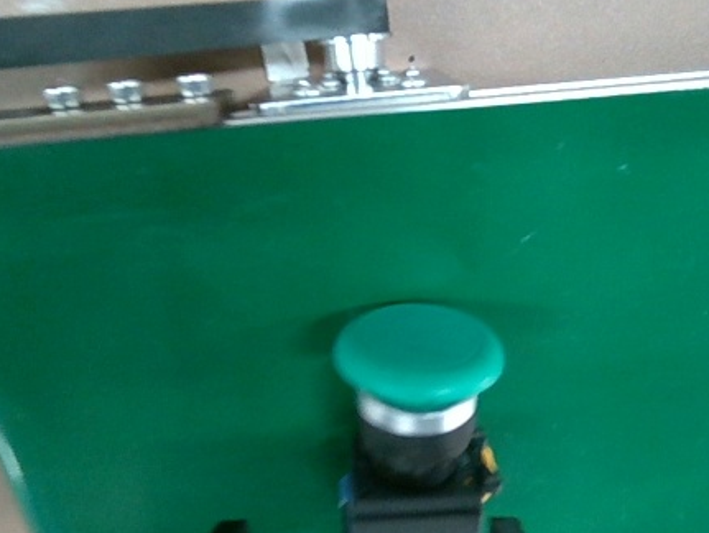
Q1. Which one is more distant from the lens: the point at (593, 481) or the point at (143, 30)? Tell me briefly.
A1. The point at (593, 481) is the farther one.

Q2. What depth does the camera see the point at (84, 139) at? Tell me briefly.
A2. Estimated at 14.5 cm.

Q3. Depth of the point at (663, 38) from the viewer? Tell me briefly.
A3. 20.8 cm, roughly.

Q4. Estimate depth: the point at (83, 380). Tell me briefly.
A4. Looks like 16.7 cm.

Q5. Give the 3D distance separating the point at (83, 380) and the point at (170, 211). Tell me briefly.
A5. That's roughly 5.2 cm.

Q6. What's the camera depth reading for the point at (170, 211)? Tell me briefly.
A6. Roughly 15.1 cm from the viewpoint.

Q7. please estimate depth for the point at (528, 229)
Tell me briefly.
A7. Around 15.6 cm.

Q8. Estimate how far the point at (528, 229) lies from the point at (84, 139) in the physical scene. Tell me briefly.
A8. Somewhere around 10.3 cm.

